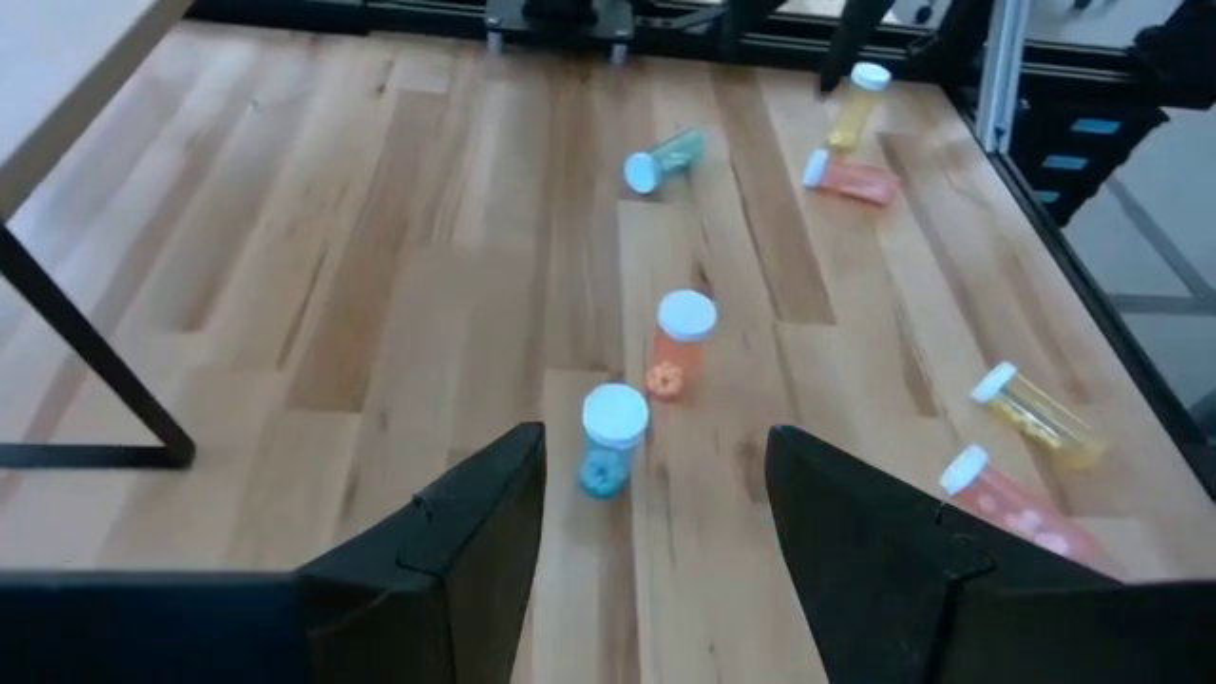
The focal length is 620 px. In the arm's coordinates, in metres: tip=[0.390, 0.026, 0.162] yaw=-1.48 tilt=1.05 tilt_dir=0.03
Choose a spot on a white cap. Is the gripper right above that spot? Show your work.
White cap: at (686, 306)
Going straight down, the gripper lands at: (596, 673)
Gap right in the image ≈ 0.034 m
Gap up in the image ≈ 0.141 m
Image right, in the arm's axes = (cos(yaw), sin(yaw)) = (cos(-1.48), sin(-1.48)) = (0.091, -0.996)
Image up, in the arm's axes = (-sin(yaw), cos(yaw)) = (0.996, 0.091)
Move = gap right · image right + gap up · image up = 0.034 · (0.091, -0.996) + 0.141 · (0.996, 0.091) = (0.144, -0.021) m
Goal = tip + move = (0.390, 0.026) + (0.144, -0.021) = (0.534, 0.005) m
Distance to move = √(0.144² + (-0.021)²) = 0.146 m
Lined up (within 0.02 m)? 0.146 ≥ 0.02, so no
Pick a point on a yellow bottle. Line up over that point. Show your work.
Yellow bottle: at (871, 76)
Going straight down, the gripper lands at: (596, 673)
Gap right in the image ≈ 0.186 m
Gap up in the image ≈ 0.377 m
Image right, in the arm's axes = (cos(yaw), sin(yaw)) = (cos(-1.48), sin(-1.48)) = (0.091, -0.996)
Image up, in the arm's axes = (-sin(yaw), cos(yaw)) = (0.996, 0.091)
Move = gap right · image right + gap up · image up = 0.186 · (0.091, -0.996) + 0.377 · (0.996, 0.091) = (0.392, -0.151) m
Goal = tip + move = (0.390, 0.026) + (0.392, -0.151) = (0.782, -0.125) m
Distance to move = √(0.392² + (-0.151)²) = 0.420 m
Lined up before moving (within 0.02 m)? 0.420 ≥ 0.02, so no
